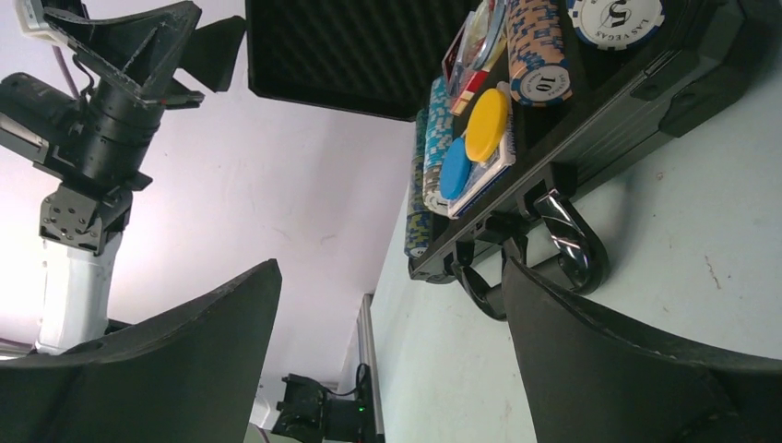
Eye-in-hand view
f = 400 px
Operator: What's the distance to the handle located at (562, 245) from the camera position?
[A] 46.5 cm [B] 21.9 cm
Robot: [B] 21.9 cm
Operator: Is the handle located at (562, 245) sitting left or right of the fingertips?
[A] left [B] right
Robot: [B] right
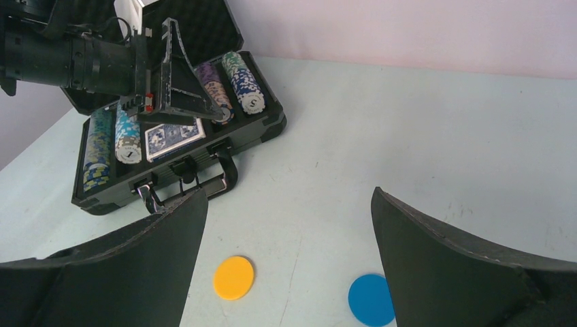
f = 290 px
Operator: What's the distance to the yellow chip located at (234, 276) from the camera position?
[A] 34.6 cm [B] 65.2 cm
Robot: [A] 34.6 cm
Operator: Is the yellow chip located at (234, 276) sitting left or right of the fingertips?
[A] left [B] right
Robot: [A] left
